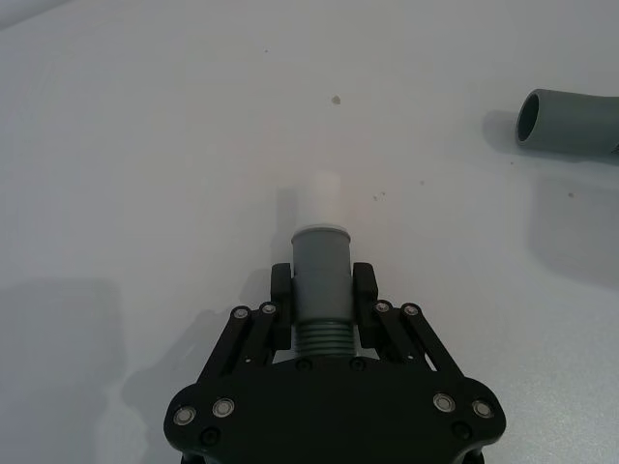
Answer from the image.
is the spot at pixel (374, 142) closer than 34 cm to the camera yes
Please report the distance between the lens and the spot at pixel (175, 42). ~22.8 cm
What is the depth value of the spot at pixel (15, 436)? ~14.2 cm
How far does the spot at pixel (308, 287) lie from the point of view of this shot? ~15.8 cm
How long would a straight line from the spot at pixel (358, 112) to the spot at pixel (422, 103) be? ~4.0 cm
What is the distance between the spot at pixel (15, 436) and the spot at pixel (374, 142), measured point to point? ~20.5 cm
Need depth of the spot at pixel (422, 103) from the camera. ~22.5 cm
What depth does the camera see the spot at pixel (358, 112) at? ~21.8 cm
